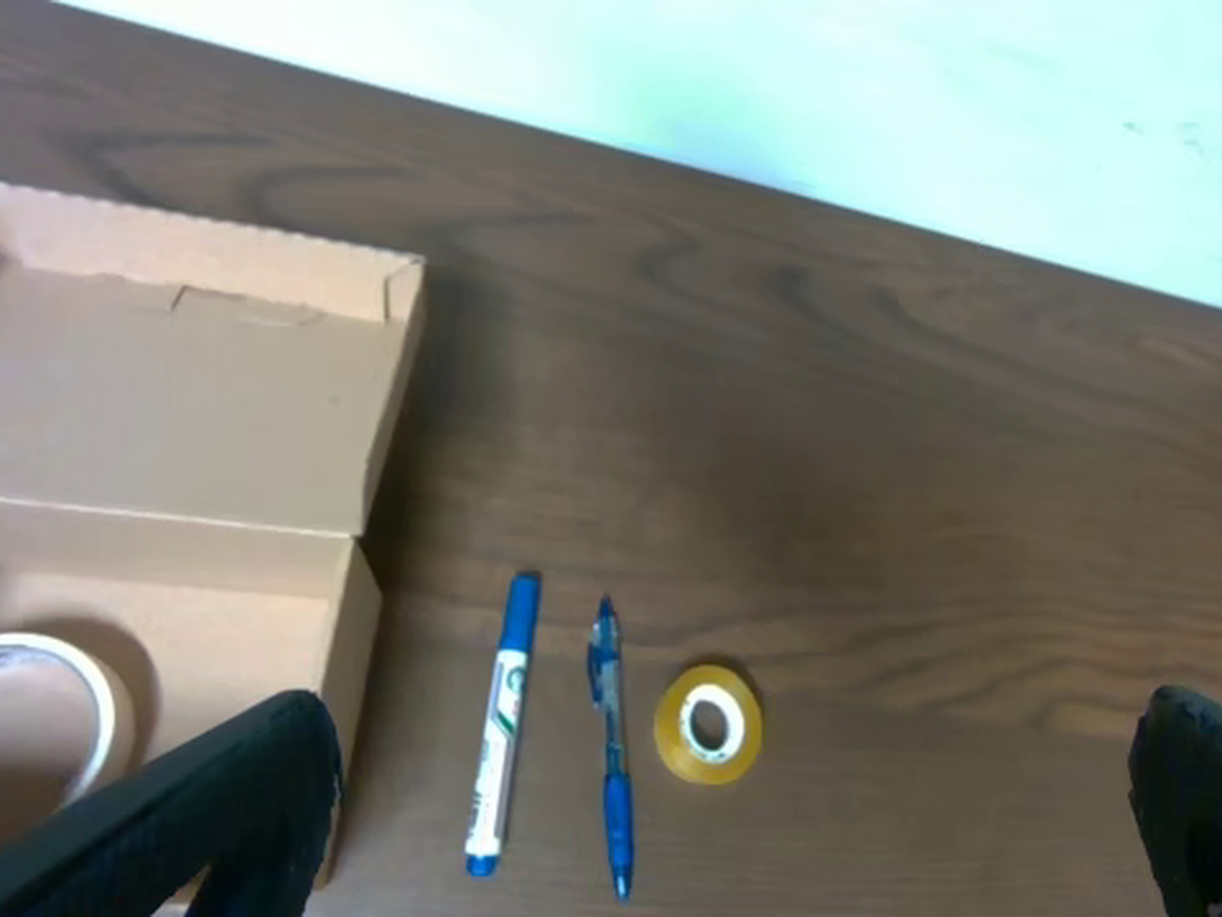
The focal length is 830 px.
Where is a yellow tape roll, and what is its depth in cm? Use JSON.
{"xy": [711, 686], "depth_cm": 43.0}
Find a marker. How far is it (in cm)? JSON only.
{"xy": [500, 729], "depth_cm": 39.8}
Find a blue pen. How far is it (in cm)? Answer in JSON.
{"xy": [609, 638], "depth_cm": 43.9}
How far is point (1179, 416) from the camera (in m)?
0.61
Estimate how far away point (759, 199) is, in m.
0.59
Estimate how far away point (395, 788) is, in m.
0.39
